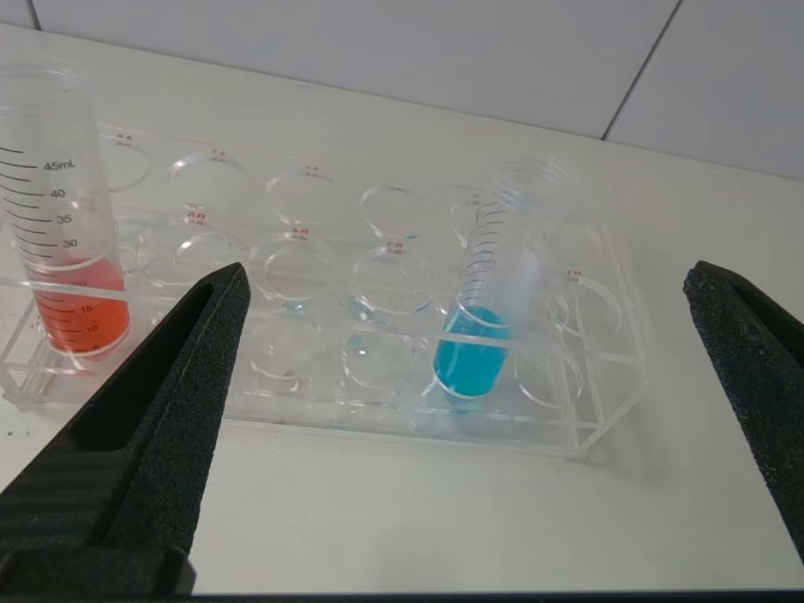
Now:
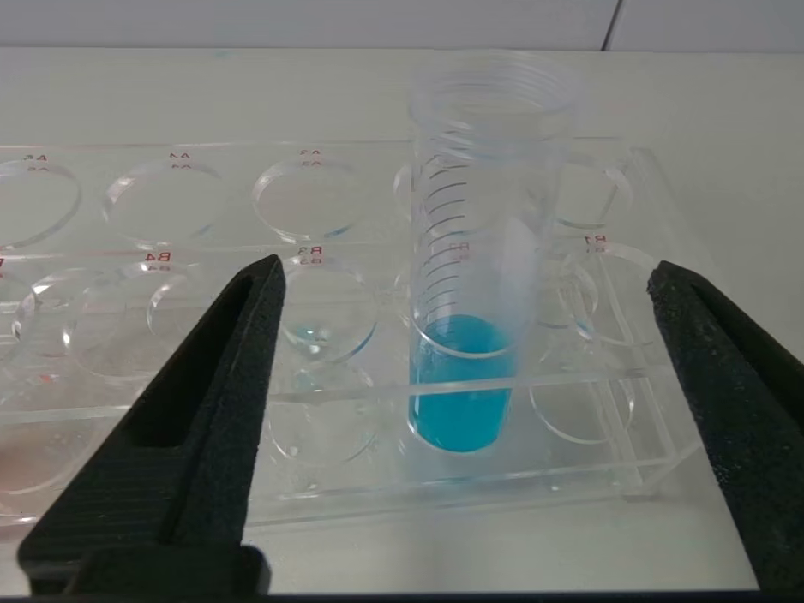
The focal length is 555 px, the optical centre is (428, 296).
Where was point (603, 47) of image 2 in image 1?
[603, 137]
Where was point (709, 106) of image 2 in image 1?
[676, 199]
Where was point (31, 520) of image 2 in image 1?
hidden
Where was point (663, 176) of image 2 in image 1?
[631, 245]
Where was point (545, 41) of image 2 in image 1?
[559, 125]
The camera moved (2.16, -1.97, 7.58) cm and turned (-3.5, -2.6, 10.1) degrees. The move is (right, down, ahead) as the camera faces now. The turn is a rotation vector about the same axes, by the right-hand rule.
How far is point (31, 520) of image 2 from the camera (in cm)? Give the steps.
In image 1: hidden, so can't triangulate
Estimated depth ≈ 16.4 cm
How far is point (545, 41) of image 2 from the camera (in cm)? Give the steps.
In image 1: (559, 125)
Lens distortion: small
With the camera's turn undone = (559, 125) rotated by (3.5, 2.6, -10.1) degrees = (553, 62)
Shift in y = 62 - 41 = 21 px
Pixels from centre = 62 - 296 = -234 px
Depth = (focal length · move down - pixels from centre · move ahead) / shift = (555 · (-1.97) - (-234) · 7.58) / 21 = (-1093.35 - (-1773.72)) / 21 = 680.37 / 21 = 32.4 cm
